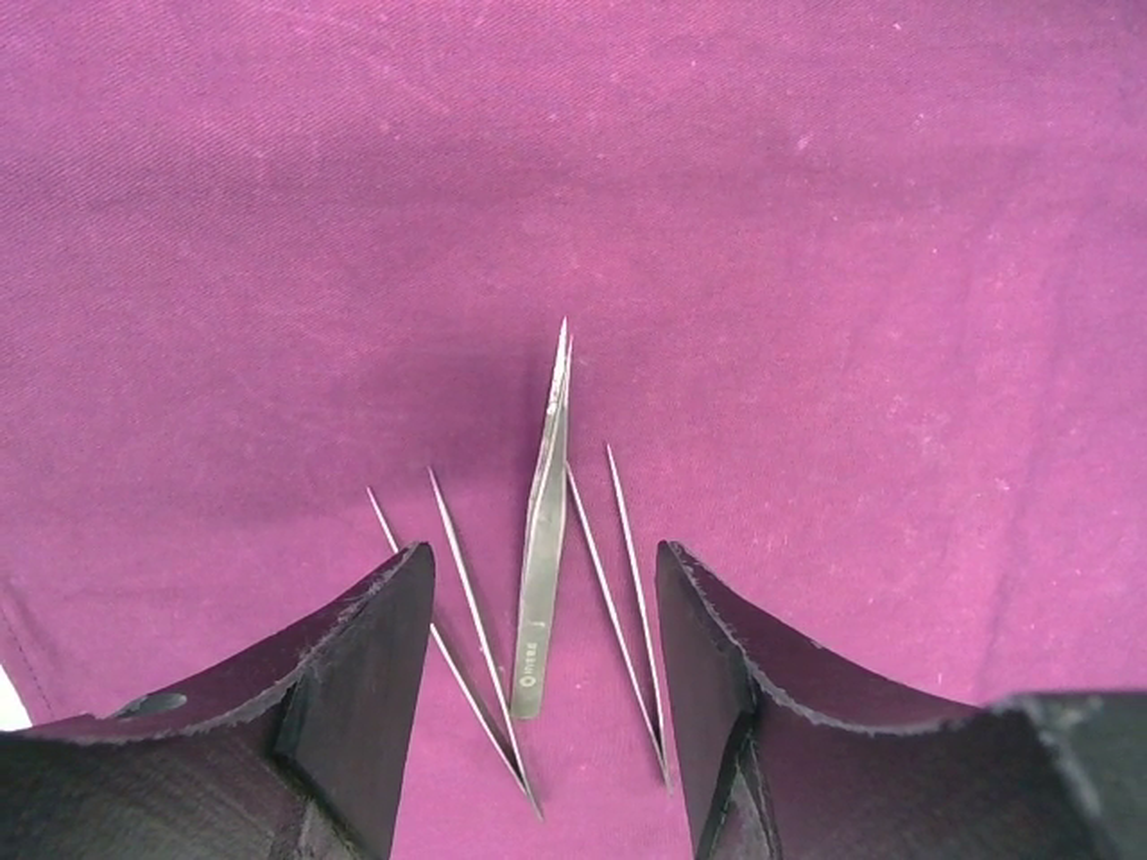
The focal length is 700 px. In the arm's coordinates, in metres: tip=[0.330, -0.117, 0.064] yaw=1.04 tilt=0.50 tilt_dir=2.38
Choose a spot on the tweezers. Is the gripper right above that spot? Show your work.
Tweezers: pixel (547, 493)
Where the gripper would land: (531, 462)
Offset right in the image ≈ 0.004 m
Offset up in the image ≈ -0.009 m
Image right, in the arm's axes = (cos(yaw), sin(yaw)) = (cos(1.04), sin(1.04)) = (0.506, 0.862)
Image up, in the arm's axes = (-sin(yaw), cos(yaw)) = (-0.862, 0.506)
Move = offset right * image right + offset up * image up = 0.004 * (0.506, 0.862) + (-0.009) * (-0.862, 0.506) = (0.010, -0.001) m
New position = tip + move = (0.330, -0.117) + (0.010, -0.001) = (0.340, -0.118) m
Distance to move = sqrt(0.010^2 + (-0.001)^2) = 0.010 m
Lined up (within 0.02 m)? 0.010 < 0.02, so yes
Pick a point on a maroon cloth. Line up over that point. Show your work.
Maroon cloth: pixel (834, 237)
Where the gripper would land: (531, 462)
Offset right in the image ≈ 0.080 m
Offset up in the image ≈ 0.061 m
Image right, in the arm's axes = (cos(yaw), sin(yaw)) = (cos(1.04), sin(1.04)) = (0.506, 0.862)
Image up, in the arm's axes = (-sin(yaw), cos(yaw)) = (-0.862, 0.506)
Move = offset right * image right + offset up * image up = 0.080 * (0.506, 0.862) + 0.061 * (-0.862, 0.506) = (-0.012, 0.100) m
New position = tip + move = (0.330, -0.117) + (-0.012, 0.100) = (0.318, -0.017) m
Distance to move = sqrt((-0.012)^2 + 0.100^2) = 0.101 m
Lined up to begin with (within 0.02 m)? 0.101 >= 0.02, so no
